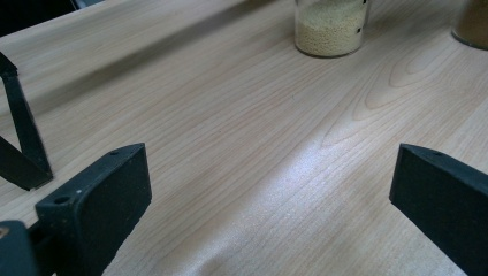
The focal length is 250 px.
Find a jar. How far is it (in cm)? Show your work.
Position in the image: (329, 20)
Endpoints: (295, 28), (363, 28)
Size in the image = 363 - 295 = 68 px
Physical size ~ 5.3 cm
Distance = focal length * physical size / size in the image = 250 * 5.3 / 68 = 19.5 cm
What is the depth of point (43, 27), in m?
0.36
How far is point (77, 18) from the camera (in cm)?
36.7
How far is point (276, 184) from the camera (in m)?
0.13
